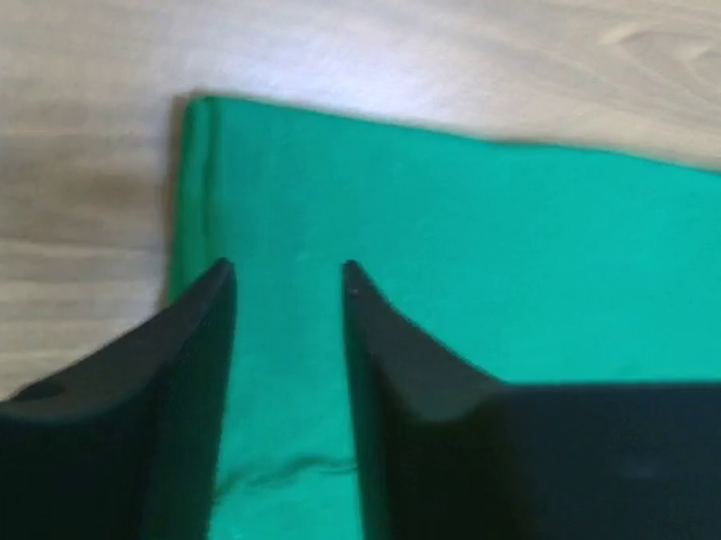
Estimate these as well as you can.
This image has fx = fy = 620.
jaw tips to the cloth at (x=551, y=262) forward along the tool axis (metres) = 0.057
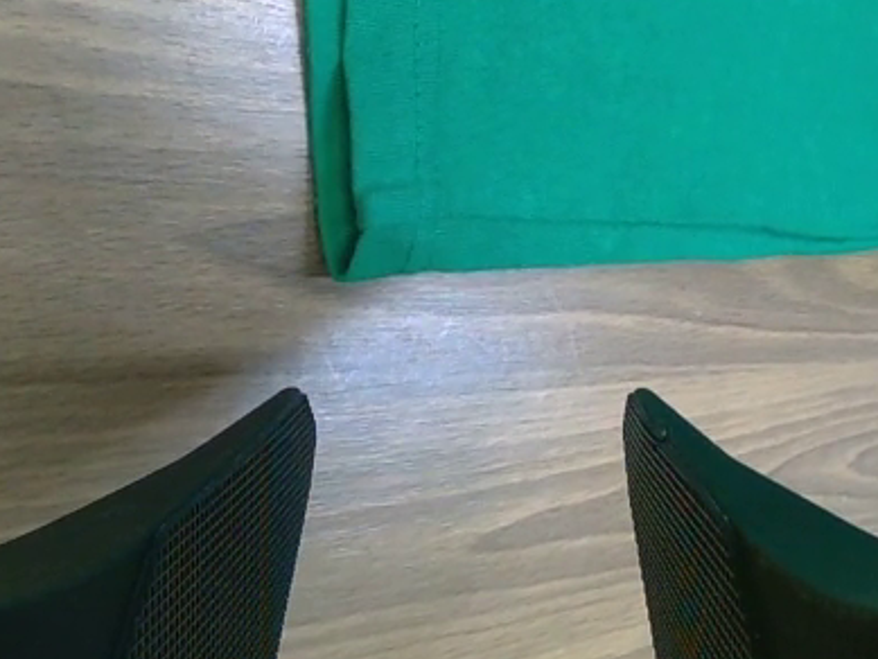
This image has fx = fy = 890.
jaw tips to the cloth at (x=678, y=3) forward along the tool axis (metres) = 0.097
